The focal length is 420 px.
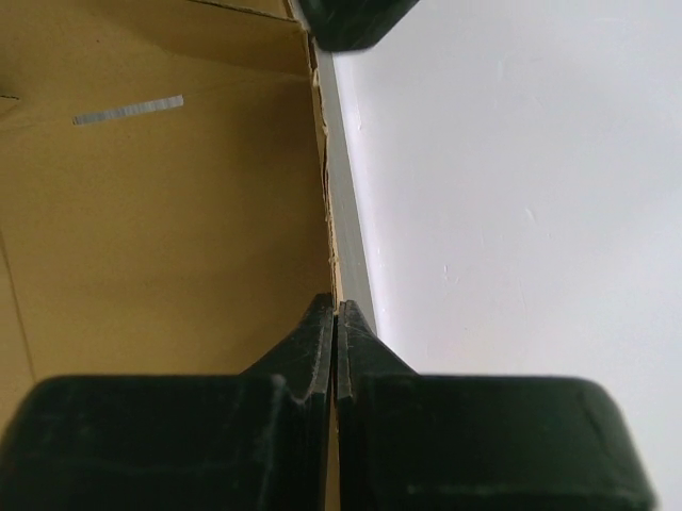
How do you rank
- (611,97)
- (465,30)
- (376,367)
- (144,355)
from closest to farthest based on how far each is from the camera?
1. (376,367)
2. (144,355)
3. (611,97)
4. (465,30)

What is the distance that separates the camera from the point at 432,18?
19.38 inches

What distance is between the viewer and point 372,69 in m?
0.54

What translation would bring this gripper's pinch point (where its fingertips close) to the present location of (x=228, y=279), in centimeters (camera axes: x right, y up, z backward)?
(-5.0, 0.7, -4.2)

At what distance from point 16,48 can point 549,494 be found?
248 millimetres

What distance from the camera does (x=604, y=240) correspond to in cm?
47.3

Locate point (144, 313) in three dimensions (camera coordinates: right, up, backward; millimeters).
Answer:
(-97, -29, -204)

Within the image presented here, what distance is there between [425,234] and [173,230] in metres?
0.43

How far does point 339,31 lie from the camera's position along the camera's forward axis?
3.62 inches

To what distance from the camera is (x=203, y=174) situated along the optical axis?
189mm

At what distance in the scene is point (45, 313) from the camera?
0.698 ft

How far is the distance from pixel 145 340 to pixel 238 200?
0.284 ft

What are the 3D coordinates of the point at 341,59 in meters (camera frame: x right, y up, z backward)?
(-0.002, 0.258, -0.547)

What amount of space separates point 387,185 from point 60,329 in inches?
17.39

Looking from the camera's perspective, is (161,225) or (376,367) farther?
(161,225)

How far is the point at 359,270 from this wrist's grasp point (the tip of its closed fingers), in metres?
0.42

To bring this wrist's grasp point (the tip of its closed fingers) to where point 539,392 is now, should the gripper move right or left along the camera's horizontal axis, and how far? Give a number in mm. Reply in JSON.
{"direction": "right", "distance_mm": 19}

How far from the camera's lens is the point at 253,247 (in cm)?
18.8

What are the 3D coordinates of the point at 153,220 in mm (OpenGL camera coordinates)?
(-89, 16, -196)

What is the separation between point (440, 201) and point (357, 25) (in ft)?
1.57

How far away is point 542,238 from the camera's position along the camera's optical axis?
0.51 metres

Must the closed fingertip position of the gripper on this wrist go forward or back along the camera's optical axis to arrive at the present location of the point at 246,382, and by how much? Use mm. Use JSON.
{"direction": "back", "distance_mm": 115}

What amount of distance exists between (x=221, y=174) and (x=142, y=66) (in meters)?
0.06

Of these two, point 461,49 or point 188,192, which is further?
point 461,49

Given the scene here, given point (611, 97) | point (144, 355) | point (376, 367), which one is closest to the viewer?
point (376, 367)

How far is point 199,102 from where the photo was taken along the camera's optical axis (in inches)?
7.20
